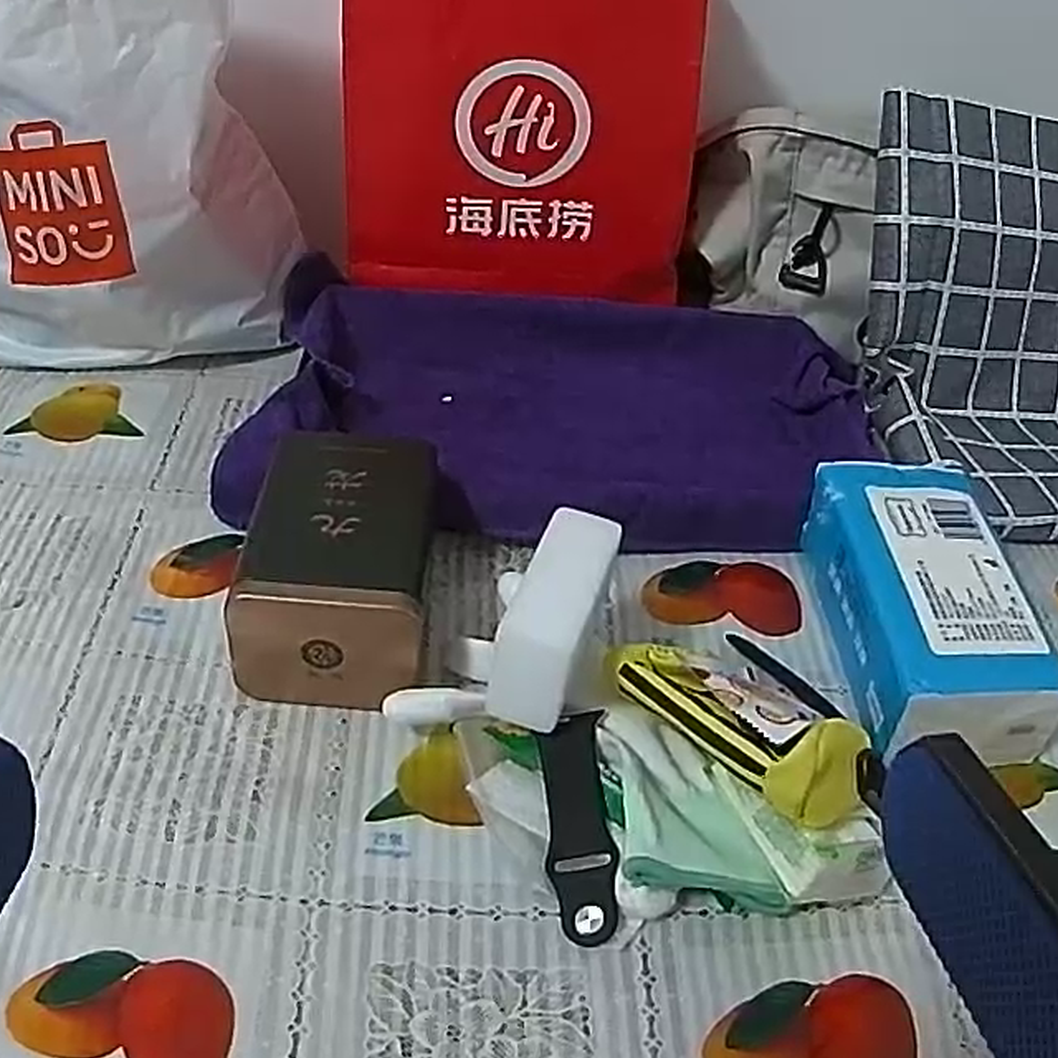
Input: If the picture stays fixed, which way must the frame move to put the brown tin box at 334,567 in the centre, right or left?
Output: left
Input: The blue tissue pack at 934,607 sits toward which compass direction, east or west, if this photo was taken with the camera level and looking north?
Output: east
Input: Knock the yellow pouch at 741,714 into the blue tissue pack at 934,607: which way does the blue tissue pack at 934,607 go on camera, right or left?
Output: right
Input: To shift the view from the yellow pouch at 741,714 toward the black watch strap at 576,822, should the camera pan right or left?
Output: left
Input: Which half, top or bottom, does the grey bag at 786,214 occupy after the frame is given a three-quarter turn clockwise?
Output: top
